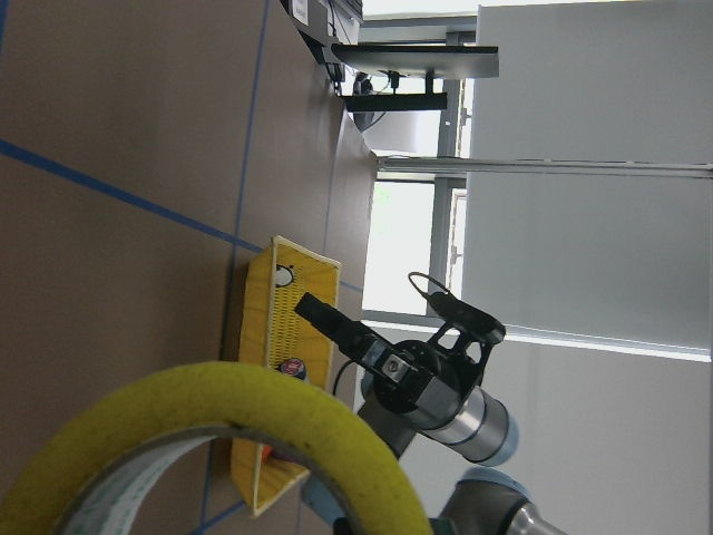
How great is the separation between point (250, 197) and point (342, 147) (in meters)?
0.47

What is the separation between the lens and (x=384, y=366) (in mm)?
435

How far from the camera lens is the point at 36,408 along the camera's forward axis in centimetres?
44.3

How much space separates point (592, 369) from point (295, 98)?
2.04 metres

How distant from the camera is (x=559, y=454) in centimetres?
239.0

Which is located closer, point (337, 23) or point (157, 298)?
point (157, 298)

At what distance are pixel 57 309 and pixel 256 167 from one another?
0.41 m

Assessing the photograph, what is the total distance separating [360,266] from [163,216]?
882mm

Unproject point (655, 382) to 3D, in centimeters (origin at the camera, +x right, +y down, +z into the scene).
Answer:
(134.6, 50.9, 232.2)

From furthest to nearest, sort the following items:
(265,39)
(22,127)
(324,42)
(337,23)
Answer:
1. (337,23)
2. (324,42)
3. (265,39)
4. (22,127)

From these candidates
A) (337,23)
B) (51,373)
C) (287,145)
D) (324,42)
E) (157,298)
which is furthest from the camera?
(337,23)

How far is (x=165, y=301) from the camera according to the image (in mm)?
605

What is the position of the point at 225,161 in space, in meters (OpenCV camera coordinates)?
(-0.180, -0.149, 0.709)

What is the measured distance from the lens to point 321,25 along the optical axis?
113.0cm

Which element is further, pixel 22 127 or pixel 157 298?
pixel 157 298

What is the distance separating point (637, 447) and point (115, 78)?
8.372ft

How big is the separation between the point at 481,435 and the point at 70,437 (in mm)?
476

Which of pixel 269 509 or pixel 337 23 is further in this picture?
pixel 337 23

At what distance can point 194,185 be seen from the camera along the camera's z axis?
641 mm

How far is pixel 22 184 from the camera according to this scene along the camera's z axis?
412mm

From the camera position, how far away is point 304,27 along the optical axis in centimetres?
103.5

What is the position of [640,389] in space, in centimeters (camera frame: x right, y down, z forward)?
(128.1, 54.2, 233.4)

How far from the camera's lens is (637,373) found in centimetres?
234.3
